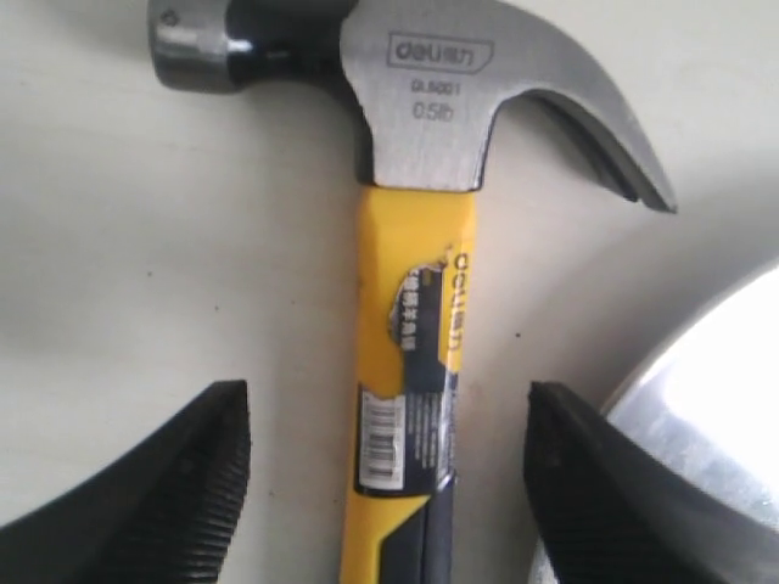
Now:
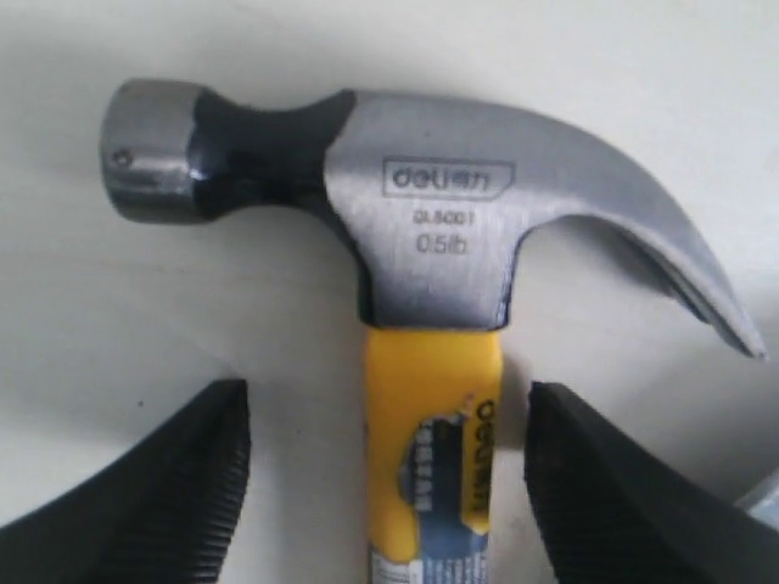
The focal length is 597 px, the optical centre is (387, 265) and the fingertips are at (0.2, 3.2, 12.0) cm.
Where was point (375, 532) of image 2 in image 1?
[366, 371]
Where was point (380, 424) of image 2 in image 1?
[374, 272]
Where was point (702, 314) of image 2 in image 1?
[629, 183]
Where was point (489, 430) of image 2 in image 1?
[463, 280]
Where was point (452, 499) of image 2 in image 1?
[432, 339]
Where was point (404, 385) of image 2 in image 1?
[396, 238]
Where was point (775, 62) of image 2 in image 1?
out of view
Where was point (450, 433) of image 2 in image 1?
[433, 280]
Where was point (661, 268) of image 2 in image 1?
[597, 143]
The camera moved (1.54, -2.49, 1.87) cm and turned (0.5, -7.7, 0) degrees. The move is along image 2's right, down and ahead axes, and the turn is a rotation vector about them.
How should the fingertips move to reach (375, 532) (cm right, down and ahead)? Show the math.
Same point in image 1: (366, 371)
Lens distortion: small
Without the rotation = (366, 371) rotated by (-0.5, 7.7, 0) degrees = (446, 377)
Shift in y = 377 - 532 = -155 px
Pixels from centre = 377 - 265 = 112 px
Depth = (focal length * move down - pixels from centre * move ahead) / shift = (597 * (-2.49) - 112 * 1.87) / (-155) = (-1486.53 - 209.44) / (-155) = -1695.97 / (-155) = 10.9 cm
Right of the camera = (x - centre x) * depth / focal length = (375 - 387) * 10.9 / 597 = -0.2 cm
Down from the camera = (y - centre y) * depth / focal length = (532 - 265) * 10.9 / 597 = 4.9 cm
From the fingertips = (right, down, depth) - fingertips = (-0.2, 4.9, 10.9) - (0.2, 3.2, 12.0) = (-0.4, 1.7, -1.1) cm
Between the fingers? maybe
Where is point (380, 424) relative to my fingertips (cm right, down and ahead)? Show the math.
Same point in image 1: (374, 272)
Lens distortion: small
Without the rotation = (374, 272) rotated by (-0.5, 7.7, 0) degrees = (455, 277)
Shift in y = 277 - 424 = -147 px
Pixels from centre = 277 - 265 = 12 px
Depth = (focal length * move down - pixels from centre * move ahead) / shift = (597 * (-2.49) - 12 * 1.87) / (-147) = (-1486.53 - 22.44) / (-147) = -1508.97 / (-147) = 10.3 cm
Right of the camera = (x - centre x) * depth / focal length = (380 - 387) * 10.3 / 597 = -0.1 cm
Down from the camera = (y - centre y) * depth / focal length = (424 - 265) * 10.3 / 597 = 2.7 cm
From the fingertips = (right, down, depth) - fingertips = (-0.1, 2.7, 10.3) - (0.2, 3.2, 12.0) = (-0.3, -0.5, -1.7) cm
Between the fingers? maybe
